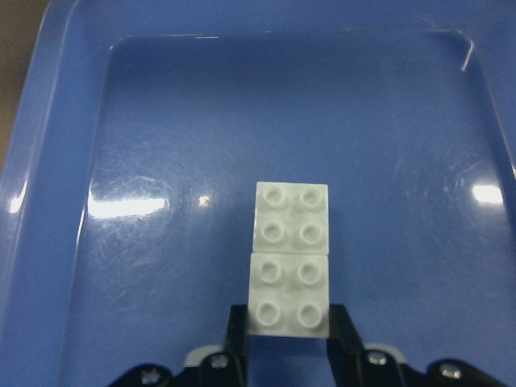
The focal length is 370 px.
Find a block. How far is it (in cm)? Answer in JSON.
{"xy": [291, 210], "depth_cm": 16.2}
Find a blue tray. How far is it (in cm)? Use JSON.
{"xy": [160, 105], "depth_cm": 20.8}
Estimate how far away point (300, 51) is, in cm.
22.2
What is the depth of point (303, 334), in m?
0.142
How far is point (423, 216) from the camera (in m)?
0.182
